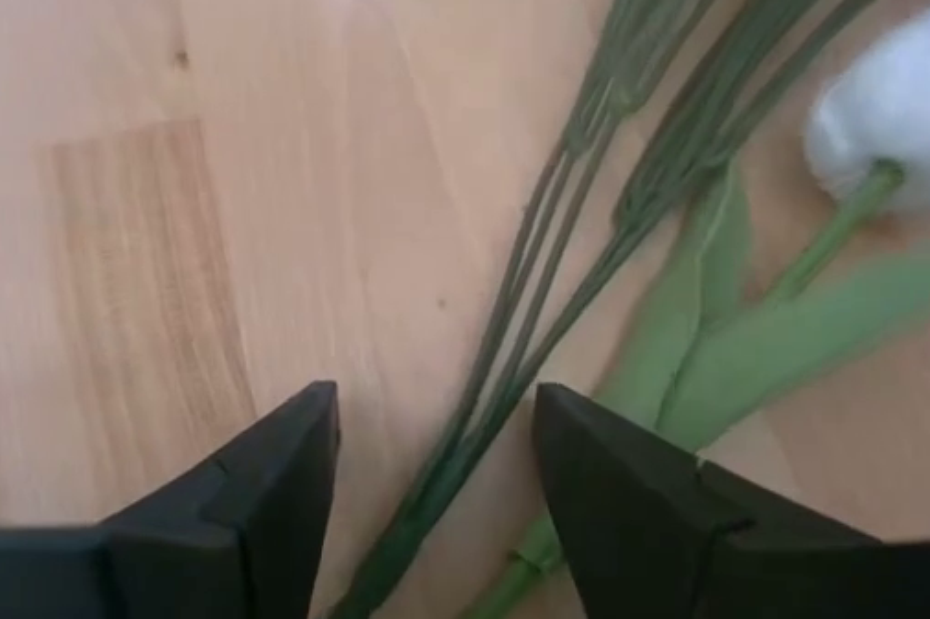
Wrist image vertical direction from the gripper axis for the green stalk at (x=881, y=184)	Up
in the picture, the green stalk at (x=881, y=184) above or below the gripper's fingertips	Above
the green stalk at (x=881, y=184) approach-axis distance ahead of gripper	1.8 centimetres
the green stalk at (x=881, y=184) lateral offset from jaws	8.5 centimetres to the right
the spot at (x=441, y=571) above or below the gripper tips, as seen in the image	Below
